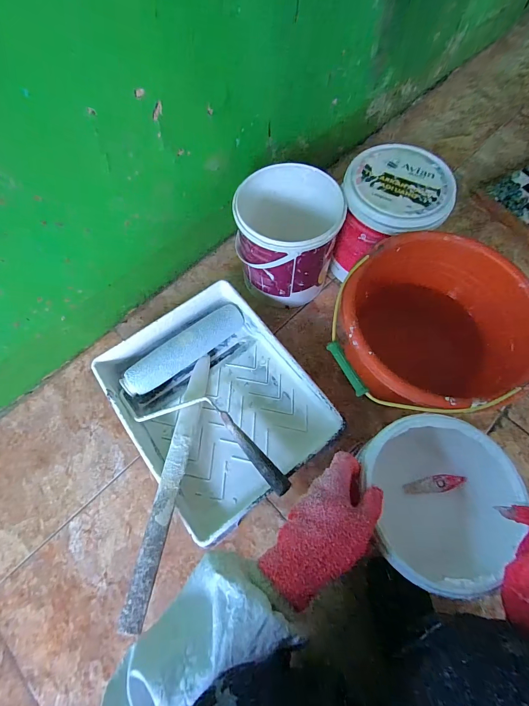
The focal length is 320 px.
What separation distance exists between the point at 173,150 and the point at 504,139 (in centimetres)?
88.2

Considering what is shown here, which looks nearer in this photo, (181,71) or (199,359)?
(181,71)

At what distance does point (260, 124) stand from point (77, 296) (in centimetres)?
44.2

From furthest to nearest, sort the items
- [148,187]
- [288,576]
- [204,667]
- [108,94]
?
[148,187], [108,94], [288,576], [204,667]

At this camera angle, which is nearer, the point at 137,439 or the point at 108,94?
the point at 108,94

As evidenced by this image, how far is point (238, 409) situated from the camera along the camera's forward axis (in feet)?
1.791

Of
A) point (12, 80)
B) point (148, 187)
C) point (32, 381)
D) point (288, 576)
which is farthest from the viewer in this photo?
point (32, 381)

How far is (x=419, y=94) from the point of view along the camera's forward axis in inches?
35.71

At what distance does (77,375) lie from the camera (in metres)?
0.607

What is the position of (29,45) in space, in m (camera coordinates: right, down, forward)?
(-0.227, -0.297, 0.308)

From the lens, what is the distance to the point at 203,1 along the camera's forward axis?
0.380 m

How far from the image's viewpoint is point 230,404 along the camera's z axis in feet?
1.807

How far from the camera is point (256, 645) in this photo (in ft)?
0.785

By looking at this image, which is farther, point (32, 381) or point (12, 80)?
point (32, 381)

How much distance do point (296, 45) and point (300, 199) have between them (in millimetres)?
228

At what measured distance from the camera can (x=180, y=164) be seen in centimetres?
50.4

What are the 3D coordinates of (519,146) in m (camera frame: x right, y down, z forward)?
(0.667, -0.538, 0.828)

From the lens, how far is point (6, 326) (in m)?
0.472

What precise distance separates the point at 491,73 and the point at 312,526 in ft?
4.471

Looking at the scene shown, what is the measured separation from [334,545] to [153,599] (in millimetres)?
351

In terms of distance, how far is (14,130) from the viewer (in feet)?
1.104

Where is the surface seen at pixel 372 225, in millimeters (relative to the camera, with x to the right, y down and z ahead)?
(177, -207, 517)

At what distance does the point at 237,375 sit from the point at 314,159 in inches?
22.24
